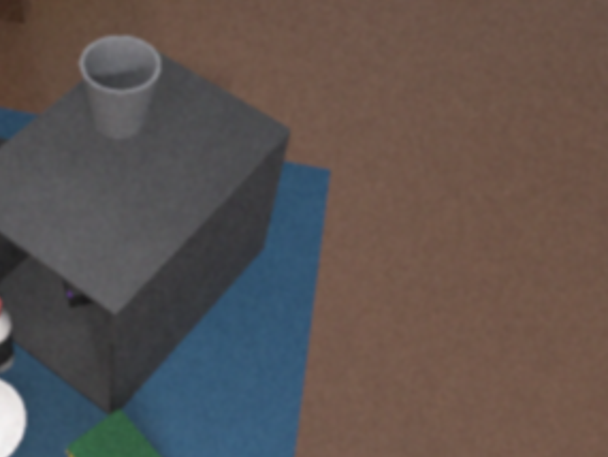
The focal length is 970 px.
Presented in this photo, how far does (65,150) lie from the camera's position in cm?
102.9

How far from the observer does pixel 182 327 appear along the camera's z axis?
1.15 m

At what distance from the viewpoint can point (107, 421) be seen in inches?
42.07

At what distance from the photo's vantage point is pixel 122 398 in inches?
43.06

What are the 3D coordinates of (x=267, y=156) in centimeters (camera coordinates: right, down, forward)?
(-4.0, -7.8, 107.4)

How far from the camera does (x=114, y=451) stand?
1050 millimetres

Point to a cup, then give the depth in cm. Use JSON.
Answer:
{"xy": [120, 71], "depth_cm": 105.3}

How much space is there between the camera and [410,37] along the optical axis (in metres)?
2.59

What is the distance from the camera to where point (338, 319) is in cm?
204.4

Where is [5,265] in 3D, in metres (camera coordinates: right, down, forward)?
(-0.366, 0.047, 1.165)

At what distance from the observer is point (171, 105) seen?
3.582 ft
